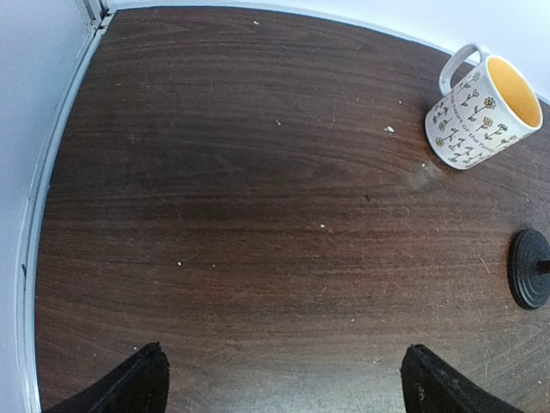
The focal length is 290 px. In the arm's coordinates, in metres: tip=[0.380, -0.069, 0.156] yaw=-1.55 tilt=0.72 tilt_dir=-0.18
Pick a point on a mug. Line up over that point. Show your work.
Mug: at (491, 109)
Going straight down, the gripper lands at: (256, 325)
Offset right in the picture ≈ 0.198 m
Offset up in the picture ≈ 0.175 m
Picture right, in the arm's axes = (cos(yaw), sin(yaw)) = (cos(-1.55), sin(-1.55)) = (0.021, -1.000)
Picture up, in the arm's axes = (-sin(yaw), cos(yaw)) = (1.000, 0.021)
Move = offset right · picture right + offset up · picture up = 0.198 · (0.021, -1.000) + 0.175 · (1.000, 0.021) = (0.179, -0.194) m
Goal = tip + move = (0.380, -0.069) + (0.179, -0.194) = (0.559, -0.263) m
Distance to move = √(0.179² + (-0.194)²) = 0.264 m
Lined up before the move (within 0.02 m)? 0.264 ≥ 0.02, so no
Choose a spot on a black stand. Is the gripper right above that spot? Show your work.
Black stand: at (529, 249)
Going straight down, the gripper lands at: (256, 325)
Offset right in the picture ≈ 0.350 m
Offset up in the picture ≈ 0.062 m
Picture right, in the arm's axes = (cos(yaw), sin(yaw)) = (cos(-1.55), sin(-1.55)) = (0.021, -1.000)
Picture up, in the arm's axes = (-sin(yaw), cos(yaw)) = (1.000, 0.021)
Move = offset right · picture right + offset up · picture up = 0.350 · (0.021, -1.000) + 0.062 · (1.000, 0.021) = (0.069, -0.349) m
Goal = tip + move = (0.380, -0.069) + (0.069, -0.349) = (0.449, -0.418) m
Distance to move = √(0.069² + (-0.349)²) = 0.356 m
Lined up (within 0.02 m)? 0.356 ≥ 0.02, so no
